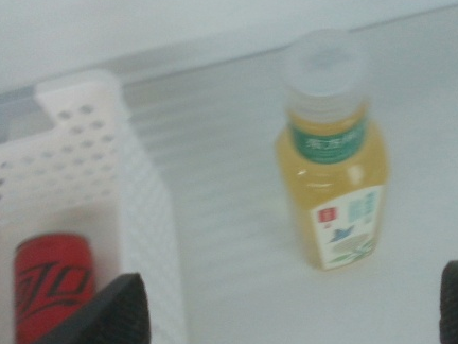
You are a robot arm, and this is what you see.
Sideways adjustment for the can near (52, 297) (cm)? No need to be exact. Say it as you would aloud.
sixteen centimetres to the left

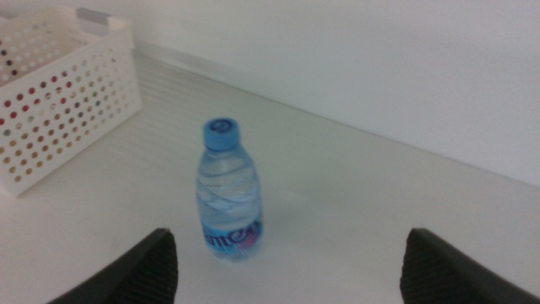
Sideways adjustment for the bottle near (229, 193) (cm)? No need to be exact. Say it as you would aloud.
four centimetres to the left

